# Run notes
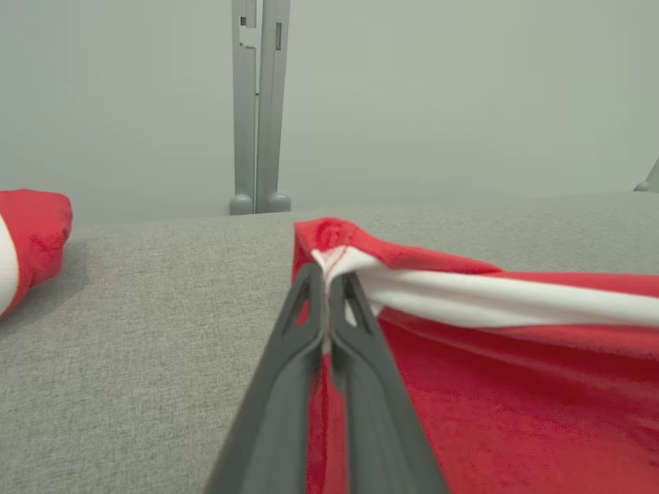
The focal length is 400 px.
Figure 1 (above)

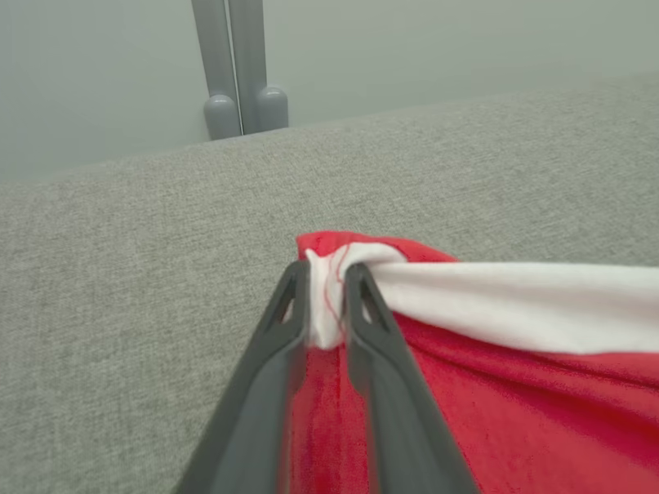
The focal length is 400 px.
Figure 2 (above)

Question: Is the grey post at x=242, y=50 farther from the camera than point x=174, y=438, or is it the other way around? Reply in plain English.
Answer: Comparing point x=174, y=438 and the grey post at x=242, y=50, the more distant object is the grey post at x=242, y=50.

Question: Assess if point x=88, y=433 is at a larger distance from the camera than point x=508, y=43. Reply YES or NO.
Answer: NO.

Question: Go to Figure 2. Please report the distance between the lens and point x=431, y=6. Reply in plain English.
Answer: From where the picture was taken, point x=431, y=6 is about 0.488 m away.

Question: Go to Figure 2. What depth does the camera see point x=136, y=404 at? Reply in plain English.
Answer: Relative to the camera, point x=136, y=404 sits at a depth of 0.113 m.

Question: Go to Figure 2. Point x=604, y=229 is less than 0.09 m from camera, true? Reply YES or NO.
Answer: NO.

